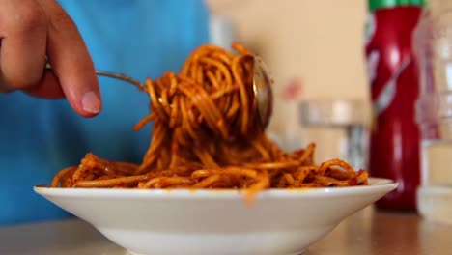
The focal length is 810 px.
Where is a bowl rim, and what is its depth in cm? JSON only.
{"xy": [221, 192], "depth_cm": 50.0}
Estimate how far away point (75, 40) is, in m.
0.622
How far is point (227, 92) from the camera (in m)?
0.701
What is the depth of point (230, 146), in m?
0.744
